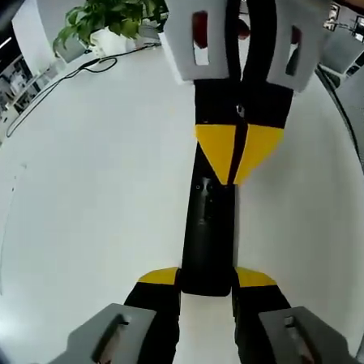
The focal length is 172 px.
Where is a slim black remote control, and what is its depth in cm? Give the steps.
Pixel: (207, 226)
Edges: (186, 220), (232, 223)
Size in pixels = sqrt((232 - 186)**2 + (223 - 220)**2) = 46 px
Actual size ~ 3.6 cm
Depth = focal length * actual size / size in pixels = 172 * 3.6 / 46 = 13.5 cm
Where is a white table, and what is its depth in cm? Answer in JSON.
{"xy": [86, 177], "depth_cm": 16.9}
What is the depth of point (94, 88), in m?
0.284
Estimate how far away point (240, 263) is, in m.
0.125
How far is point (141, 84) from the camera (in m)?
0.257
